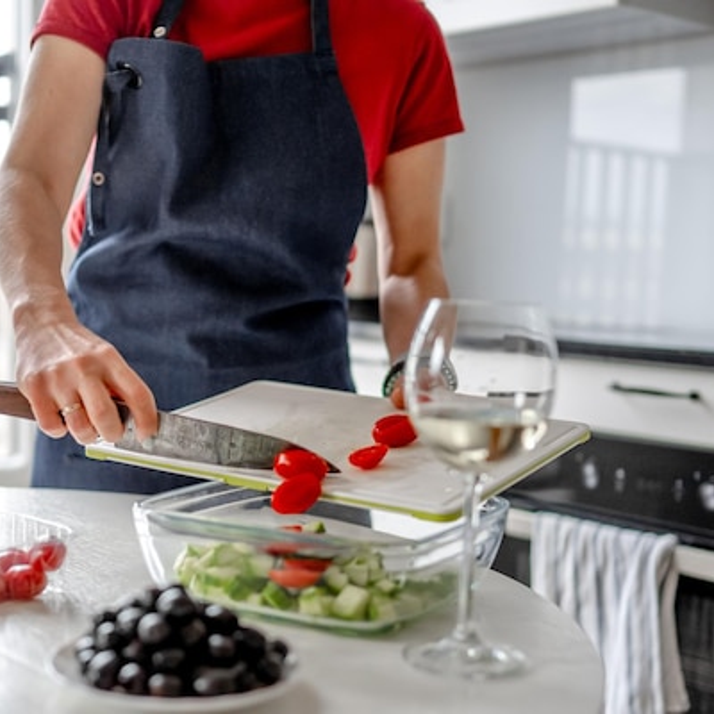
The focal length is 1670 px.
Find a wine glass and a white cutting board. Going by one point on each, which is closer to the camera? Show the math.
Wine glass: pixel (473, 431), depth ≈ 96.8 cm
White cutting board: pixel (338, 443), depth ≈ 124.0 cm
Compare the depths: 96.8 < 124.0
Answer: wine glass
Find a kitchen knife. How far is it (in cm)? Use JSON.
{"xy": [166, 434], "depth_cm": 118.3}
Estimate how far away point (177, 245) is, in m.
1.551
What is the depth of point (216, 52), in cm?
158.0
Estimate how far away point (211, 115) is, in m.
1.556
